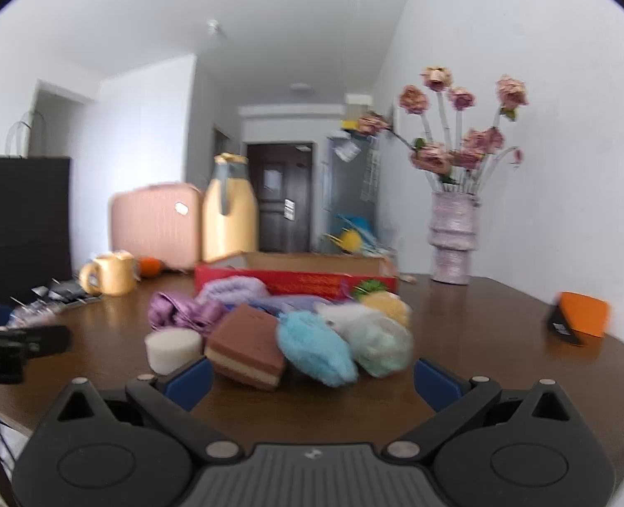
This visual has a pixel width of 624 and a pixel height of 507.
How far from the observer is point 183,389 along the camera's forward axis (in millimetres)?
107

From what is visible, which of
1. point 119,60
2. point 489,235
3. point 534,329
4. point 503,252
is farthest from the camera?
point 119,60

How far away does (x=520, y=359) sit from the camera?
30.9cm

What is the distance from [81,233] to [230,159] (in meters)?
3.421

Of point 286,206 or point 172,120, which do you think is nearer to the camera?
point 172,120

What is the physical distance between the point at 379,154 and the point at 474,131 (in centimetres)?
264.9

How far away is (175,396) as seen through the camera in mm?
100

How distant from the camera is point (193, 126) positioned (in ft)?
9.827

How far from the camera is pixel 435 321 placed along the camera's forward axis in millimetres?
462

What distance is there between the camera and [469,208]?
721 millimetres

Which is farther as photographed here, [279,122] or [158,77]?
[279,122]

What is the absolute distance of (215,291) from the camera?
0.444m

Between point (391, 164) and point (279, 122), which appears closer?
point (391, 164)

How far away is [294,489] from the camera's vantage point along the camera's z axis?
0.044 metres

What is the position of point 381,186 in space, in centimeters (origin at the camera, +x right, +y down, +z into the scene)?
(70.3, -69.1, 307.1)

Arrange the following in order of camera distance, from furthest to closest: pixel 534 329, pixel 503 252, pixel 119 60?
pixel 119 60 → pixel 503 252 → pixel 534 329

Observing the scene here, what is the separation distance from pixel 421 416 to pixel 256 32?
3212 millimetres

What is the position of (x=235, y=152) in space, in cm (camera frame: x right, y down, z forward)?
(-122.3, -164.5, 469.7)

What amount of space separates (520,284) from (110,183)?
369.4 centimetres

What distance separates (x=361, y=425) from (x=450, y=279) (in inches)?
25.30

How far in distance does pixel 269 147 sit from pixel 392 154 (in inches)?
117.62

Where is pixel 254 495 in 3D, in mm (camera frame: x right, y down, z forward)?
(-11, 43, 42)

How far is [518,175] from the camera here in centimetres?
72.5
